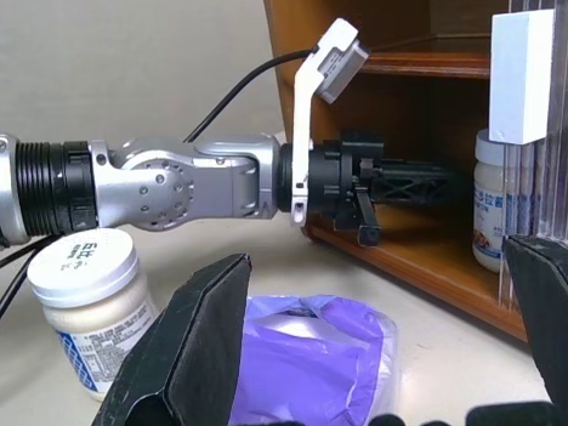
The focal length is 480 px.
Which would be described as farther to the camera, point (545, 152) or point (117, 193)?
point (117, 193)

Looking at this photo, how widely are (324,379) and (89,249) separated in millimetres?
151

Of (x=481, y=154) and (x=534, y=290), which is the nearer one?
(x=534, y=290)

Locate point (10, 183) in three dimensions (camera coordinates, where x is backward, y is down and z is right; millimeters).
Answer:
(-258, -15, -142)

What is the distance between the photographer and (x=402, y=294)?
334mm

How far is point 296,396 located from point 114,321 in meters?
0.124

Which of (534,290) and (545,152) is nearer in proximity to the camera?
(534,290)

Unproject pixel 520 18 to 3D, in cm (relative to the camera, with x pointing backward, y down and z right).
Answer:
(-19.2, -8.1, 9.8)

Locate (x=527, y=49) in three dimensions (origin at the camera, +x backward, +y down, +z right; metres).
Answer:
(-0.195, -0.069, 0.102)

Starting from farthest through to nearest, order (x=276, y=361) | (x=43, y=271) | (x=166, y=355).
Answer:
(x=43, y=271) → (x=276, y=361) → (x=166, y=355)

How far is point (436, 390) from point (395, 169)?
0.140 meters

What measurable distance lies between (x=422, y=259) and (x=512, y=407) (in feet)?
0.922

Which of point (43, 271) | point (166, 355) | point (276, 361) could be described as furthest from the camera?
point (43, 271)

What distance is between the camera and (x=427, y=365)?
0.264m

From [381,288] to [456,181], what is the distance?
0.093 meters

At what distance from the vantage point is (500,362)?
0.853 feet

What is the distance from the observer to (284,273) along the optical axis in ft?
1.249

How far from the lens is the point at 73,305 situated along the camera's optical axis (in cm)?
24.7

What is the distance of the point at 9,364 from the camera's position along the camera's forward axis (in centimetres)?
29.5

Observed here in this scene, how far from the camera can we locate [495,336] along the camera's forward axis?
0.923ft

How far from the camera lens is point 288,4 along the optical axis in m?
0.360

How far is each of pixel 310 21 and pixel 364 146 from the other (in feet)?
0.427

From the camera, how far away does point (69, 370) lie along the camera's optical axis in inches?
11.25
